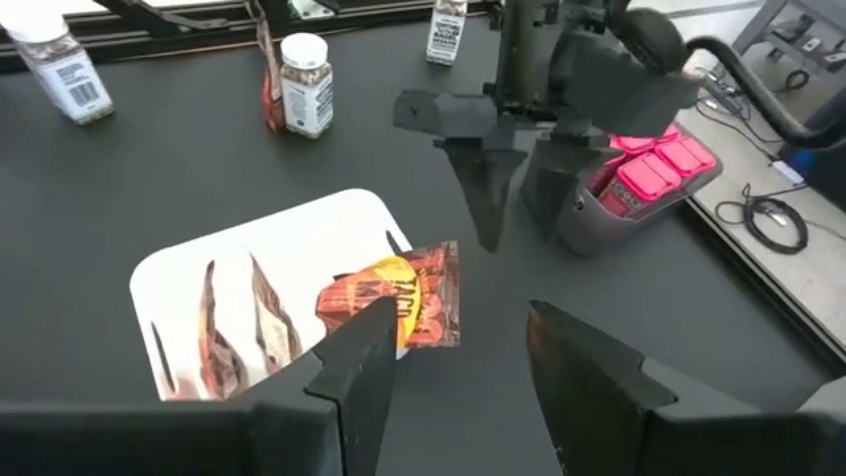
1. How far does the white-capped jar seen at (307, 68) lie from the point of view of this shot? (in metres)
The white-capped jar seen at (307, 68) sits about 0.431m away.
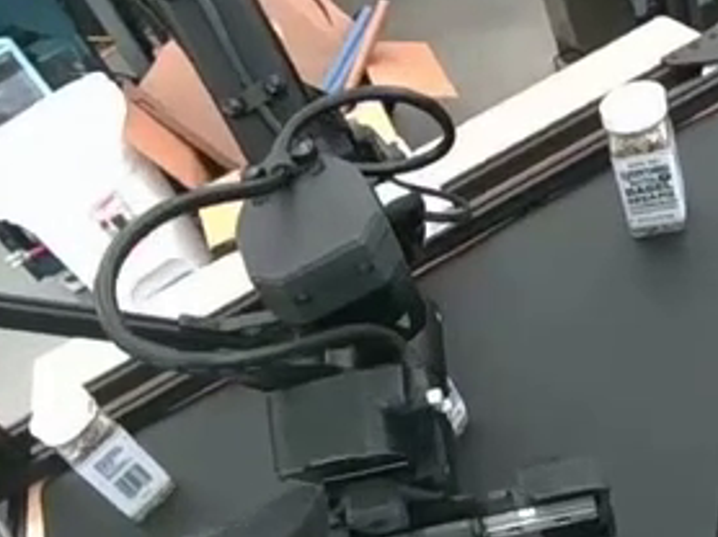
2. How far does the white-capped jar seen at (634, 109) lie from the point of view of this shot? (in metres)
The white-capped jar seen at (634, 109) sits about 0.581m away.
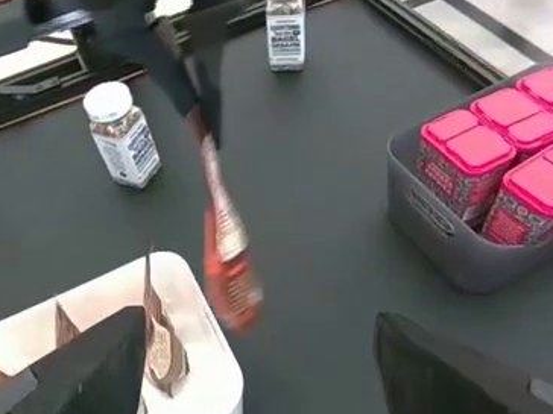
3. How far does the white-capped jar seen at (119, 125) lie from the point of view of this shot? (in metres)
The white-capped jar seen at (119, 125) sits about 0.468m away.
